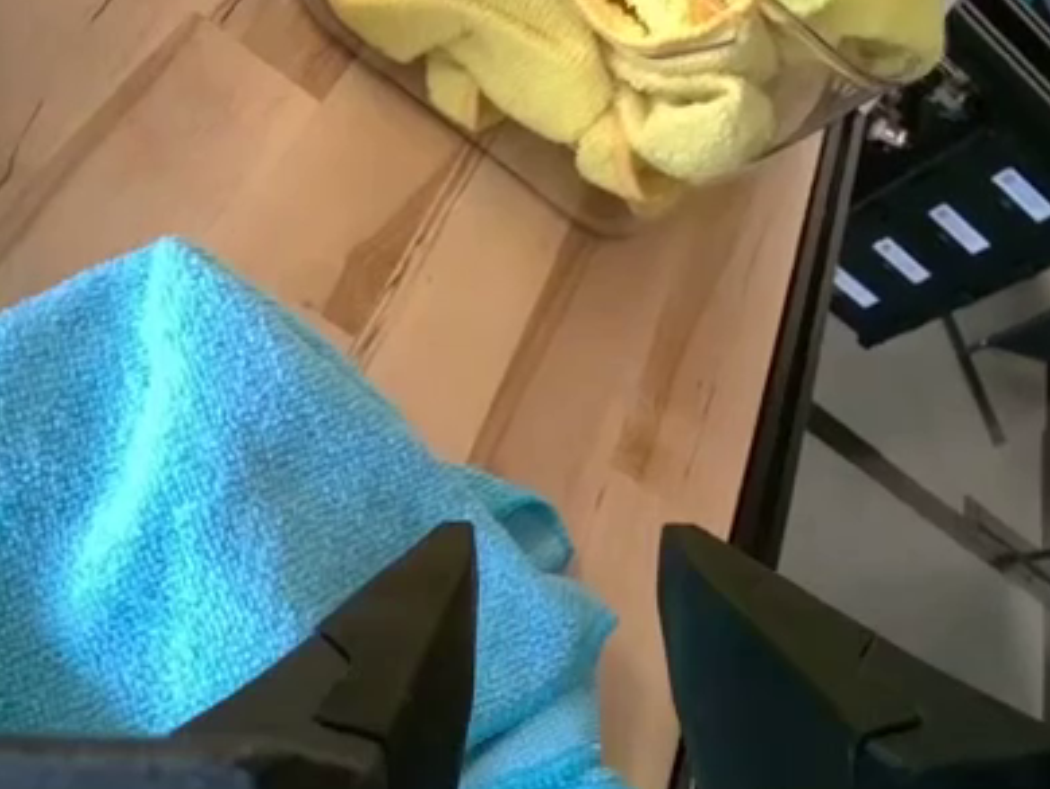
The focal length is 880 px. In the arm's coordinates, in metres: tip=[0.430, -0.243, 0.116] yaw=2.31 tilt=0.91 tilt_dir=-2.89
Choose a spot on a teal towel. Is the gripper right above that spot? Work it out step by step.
Teal towel: at (4, 534)
Where the gripper would land: (280, 682)
Error right in the image ≈ -0.063 m
Error up in the image ≈ 0.021 m
Image right, in the arm's axes = (cos(yaw), sin(yaw)) = (cos(2.31), sin(2.31)) = (-0.674, 0.739)
Image up, in the arm's axes = (-sin(yaw), cos(yaw)) = (-0.739, -0.674)
Move = error right · image right + error up · image up = -0.063 · (-0.674, 0.739) + 0.021 · (-0.739, -0.674) = (0.027, -0.061) m
New position = tip + move = (0.430, -0.243) + (0.027, -0.061) = (0.457, -0.304) m
Distance to move = √(0.027² + (-0.061)²) = 0.067 m
Lined up (within 0.02 m)? 0.067 ≥ 0.02, so no
